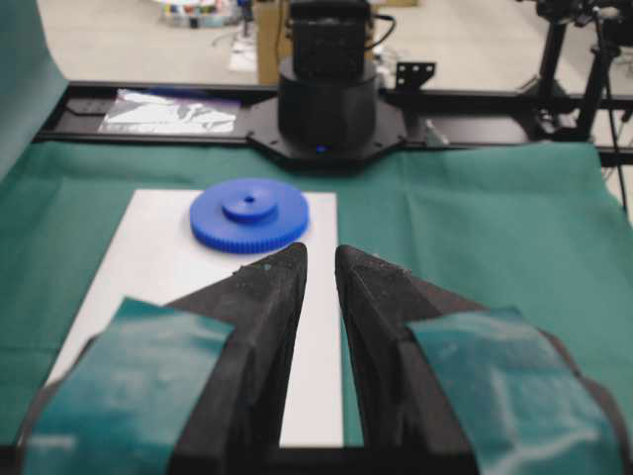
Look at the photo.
<question>In three-dimensional space, how far apart are pixel (610, 273) and pixel (604, 303) (cm)? A rough figure will do. Reply in plain English.</question>
<answer>The 3D distance between pixel (610, 273) and pixel (604, 303) comes to 4 cm.</answer>
<question>Give me the range from the camera to pixel (29, 235). (in cm) A rough figure will do. Reply in plain English.</question>
<answer>Pixel (29, 235) appears at a camera distance of 56 cm.</answer>
<question>In this image, which is closer: pixel (604, 303) or pixel (131, 138)? Reply in plain English.</question>
<answer>Looking at pixel (604, 303) and pixel (131, 138), the camera sits closer to pixel (604, 303).</answer>
<question>What is the distance between the camera and pixel (439, 98) (cm)? A rough figure will do. Reply in plain English.</question>
<answer>From where the picture was taken, pixel (439, 98) is about 77 cm away.</answer>
<question>the depth at pixel (610, 273) (cm)? A rough figure will do. Reply in plain English.</question>
<answer>Pixel (610, 273) is at a depth of 50 cm.</answer>
<question>At what distance from the camera does pixel (182, 92) appear (cm)? A rough figure will do. Reply in plain English.</question>
<answer>In this image, the depth of pixel (182, 92) is roughly 78 cm.</answer>
<question>is the camera less than 45 cm away from pixel (188, 160)
Reply YES or NO.</question>
<answer>NO</answer>
<question>How long would a straight line from pixel (131, 138) to pixel (182, 92) be (cm)? A rough figure will do. Reply in plain English.</question>
<answer>The distance from pixel (131, 138) to pixel (182, 92) is 13 cm.</answer>
